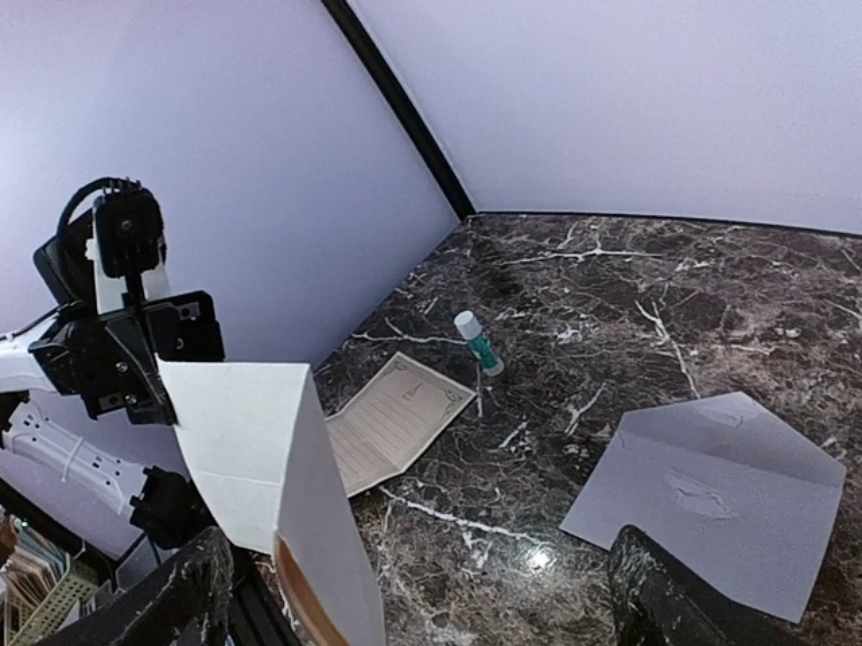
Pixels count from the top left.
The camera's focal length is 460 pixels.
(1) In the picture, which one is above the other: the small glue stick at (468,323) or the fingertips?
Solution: In the picture, the small glue stick at (468,323) is above the fingertips.
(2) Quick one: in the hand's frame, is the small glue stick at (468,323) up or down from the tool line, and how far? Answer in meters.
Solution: The gripper should go 0.131 meters down.
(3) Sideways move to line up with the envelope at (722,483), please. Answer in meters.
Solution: 0.248 meters to the right, roughly.
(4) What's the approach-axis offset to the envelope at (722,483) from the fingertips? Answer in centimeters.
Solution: The envelope at (722,483): 15.9 centimeters.
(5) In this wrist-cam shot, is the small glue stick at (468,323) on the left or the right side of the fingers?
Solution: The answer is right.
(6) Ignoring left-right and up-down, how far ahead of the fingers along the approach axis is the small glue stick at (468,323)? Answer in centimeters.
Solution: 39.6 centimeters along the approach axis.
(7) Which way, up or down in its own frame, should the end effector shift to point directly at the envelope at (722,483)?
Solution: Shift down.
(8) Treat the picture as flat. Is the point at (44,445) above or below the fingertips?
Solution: The point at (44,445) appears above the fingertips in the picture.
